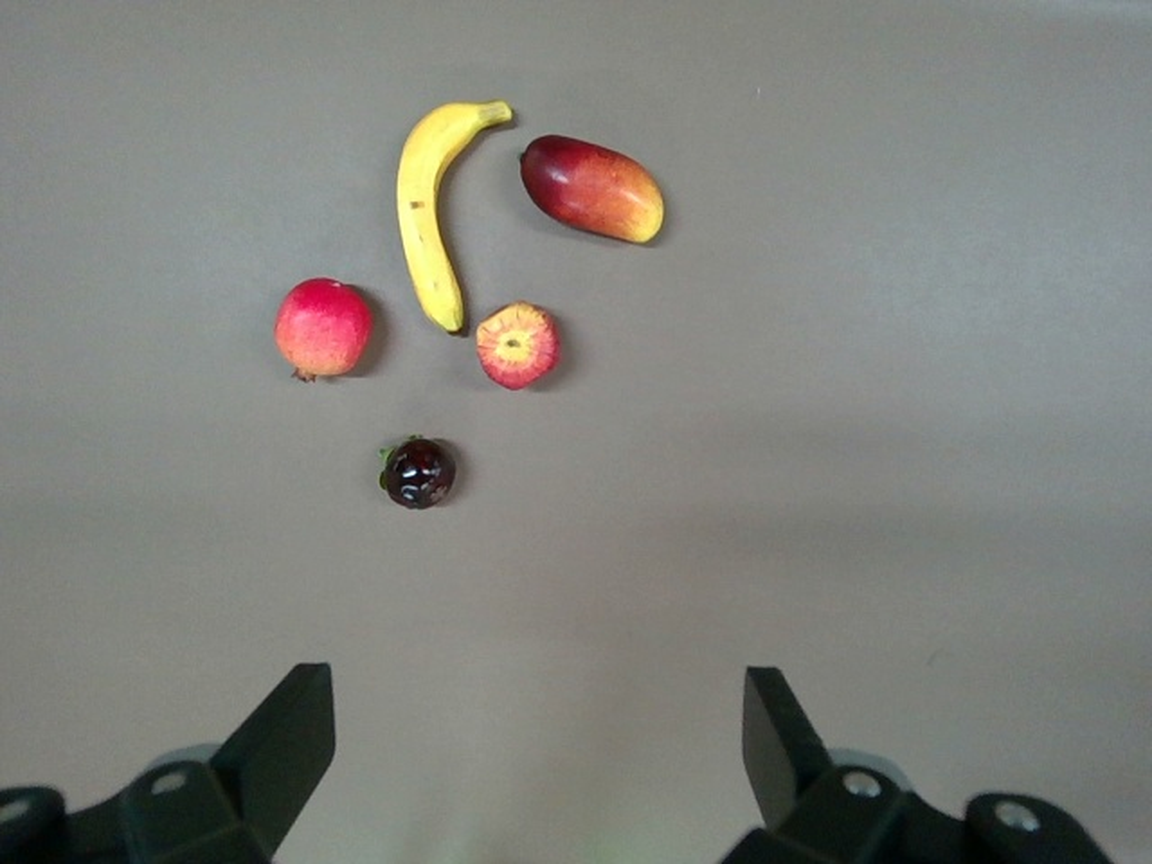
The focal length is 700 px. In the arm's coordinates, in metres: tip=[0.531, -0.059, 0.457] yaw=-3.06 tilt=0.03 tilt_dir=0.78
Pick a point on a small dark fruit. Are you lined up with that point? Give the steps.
Small dark fruit: at (418, 476)
Going straight down, the gripper lands at: (584, 452)
Offset right in the image ≈ -0.137 m
Offset up in the image ≈ -0.012 m
Image right, in the arm's axes = (cos(yaw), sin(yaw)) = (cos(-3.06), sin(-3.06)) = (-0.997, -0.082)
Image up, in the arm's axes = (-sin(yaw), cos(yaw)) = (0.082, -0.997)
Move = offset right × image right + offset up × image up = -0.137 × (-0.997, -0.082) + (-0.012) × (0.082, -0.997) = (0.136, 0.023) m
Goal = tip + move = (0.531, -0.059) + (0.136, 0.023) = (0.667, -0.036) m
Distance to move = √(0.136² + 0.023²) = 0.138 m
Lined up (within 0.02 m)? 0.138 ≥ 0.02, so no
